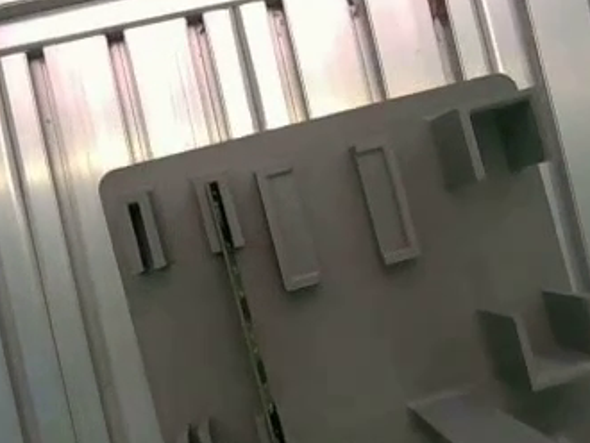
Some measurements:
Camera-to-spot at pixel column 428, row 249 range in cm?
The depth is 34.2 centimeters.

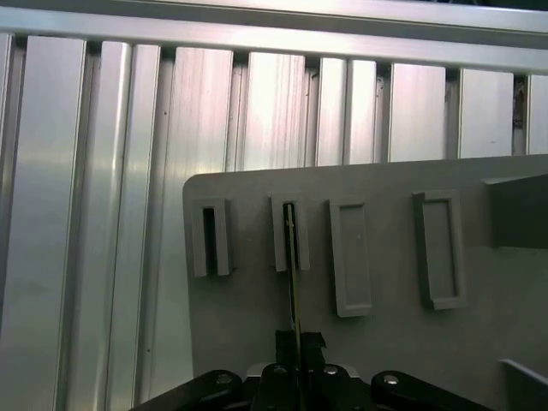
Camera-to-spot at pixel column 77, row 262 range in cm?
The depth is 17.9 centimeters.

